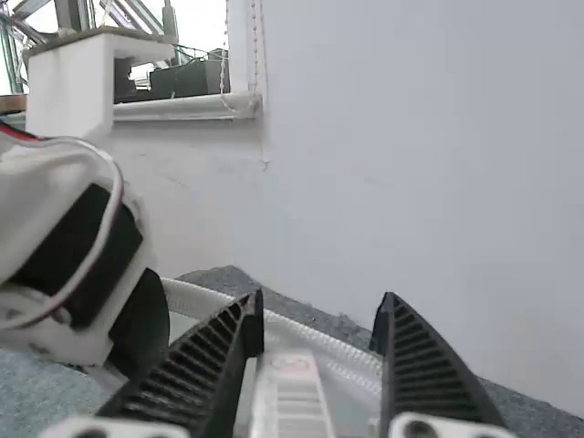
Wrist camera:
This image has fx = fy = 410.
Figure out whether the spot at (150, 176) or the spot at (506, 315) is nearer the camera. The spot at (506, 315)
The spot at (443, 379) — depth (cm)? 8.7 centimeters
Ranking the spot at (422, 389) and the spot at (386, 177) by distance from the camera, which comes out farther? The spot at (386, 177)
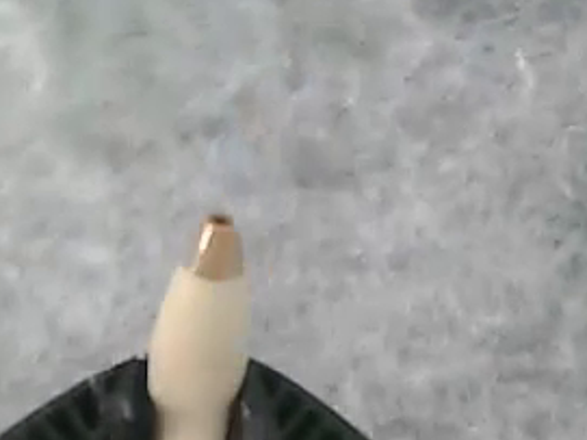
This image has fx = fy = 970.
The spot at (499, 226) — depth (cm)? 22.6 centimeters
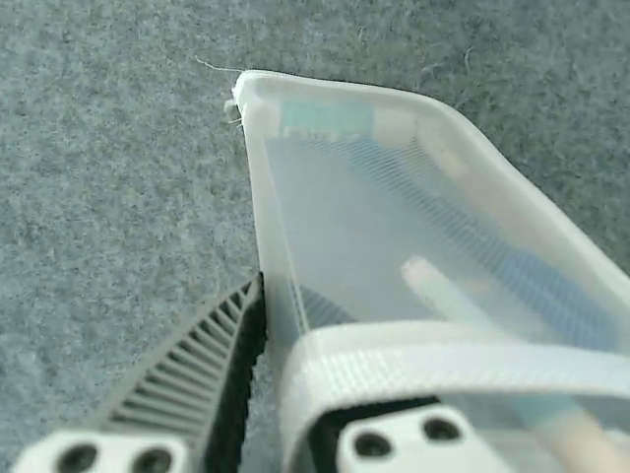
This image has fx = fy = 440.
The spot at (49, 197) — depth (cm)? 25.3 centimeters
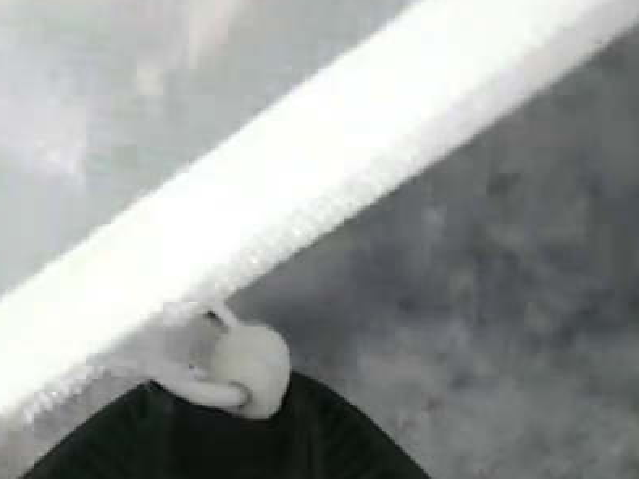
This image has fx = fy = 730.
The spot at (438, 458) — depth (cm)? 15.3 centimeters
